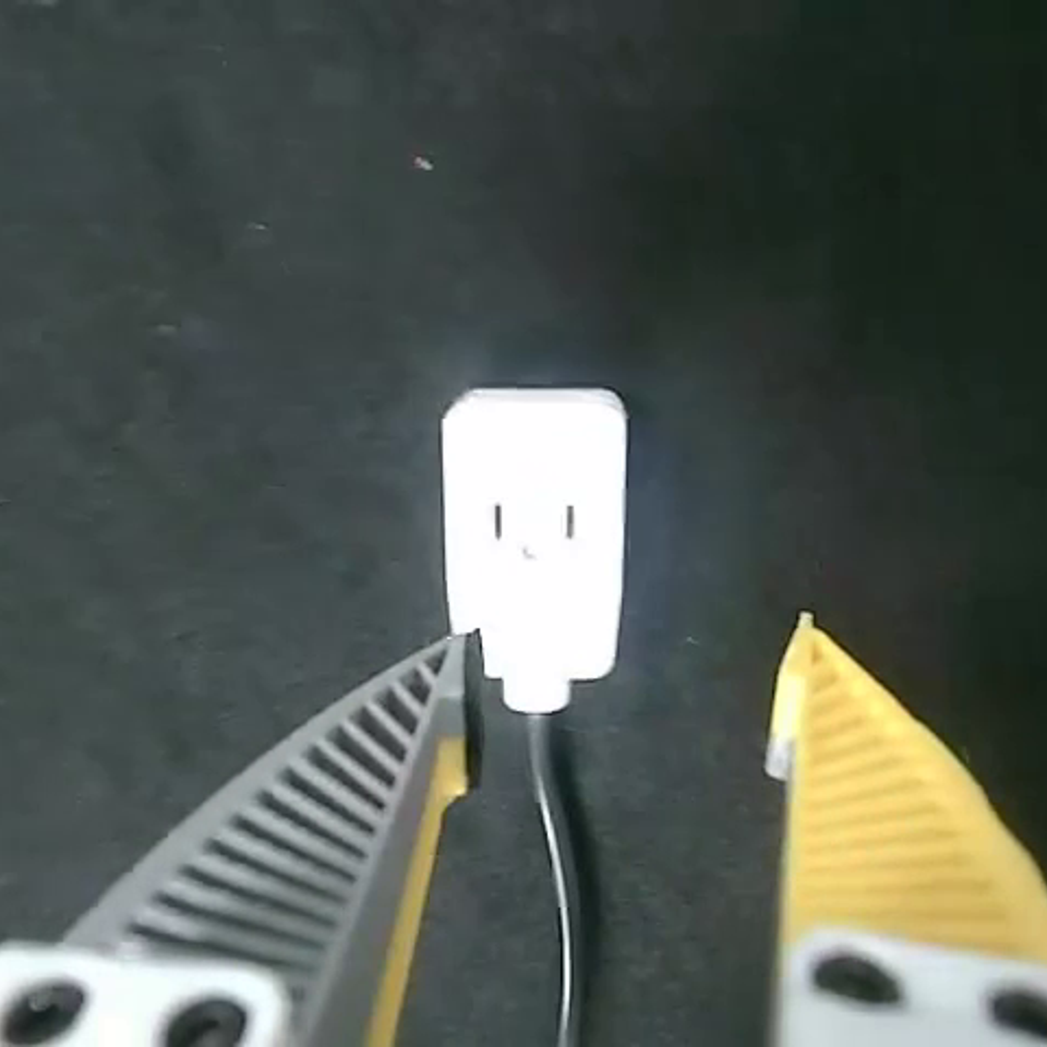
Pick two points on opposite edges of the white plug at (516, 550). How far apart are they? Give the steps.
Physical size ≈ 3.0 cm
Endpoints: (446, 550), (622, 550)
Size in pixels = 622 - 446 = 176 px
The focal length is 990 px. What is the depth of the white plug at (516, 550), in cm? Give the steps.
Distance = focal length × physical size / size in pixels = 990 × 3.0 / 176 = 16.9 cm
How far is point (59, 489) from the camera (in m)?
0.190
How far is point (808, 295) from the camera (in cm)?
17.2
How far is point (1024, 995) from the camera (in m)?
0.072
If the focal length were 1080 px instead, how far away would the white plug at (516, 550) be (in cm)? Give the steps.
Distance = focal length × physical size / size in pixels = 1080 × 3.0 / 176 = 18.4 cm
